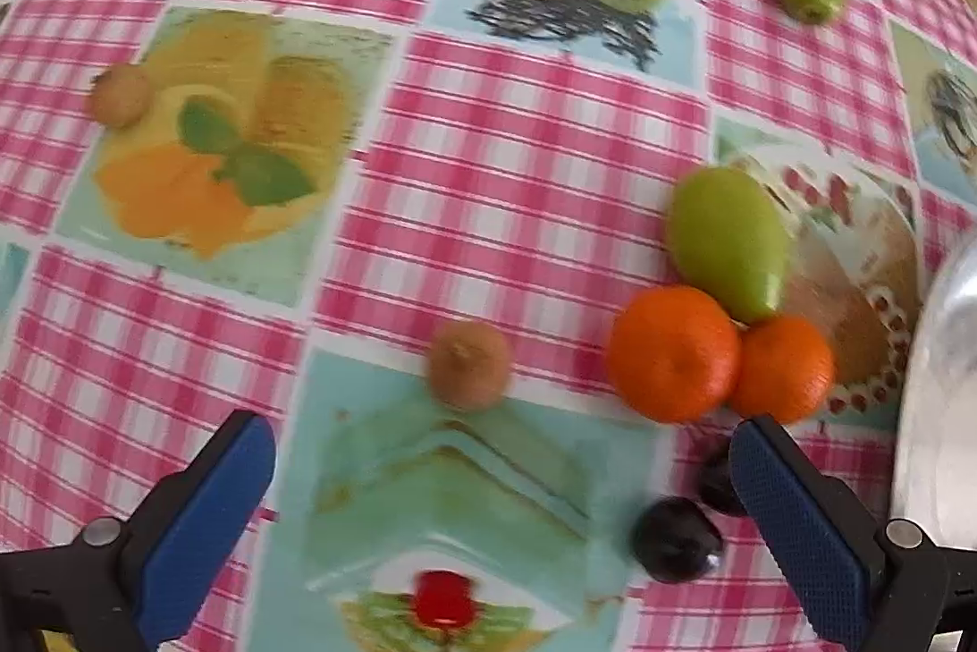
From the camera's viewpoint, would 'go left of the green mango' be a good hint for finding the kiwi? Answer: Yes.
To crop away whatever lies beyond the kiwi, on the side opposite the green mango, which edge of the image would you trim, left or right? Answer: Left.
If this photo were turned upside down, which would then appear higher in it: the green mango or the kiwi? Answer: The kiwi.
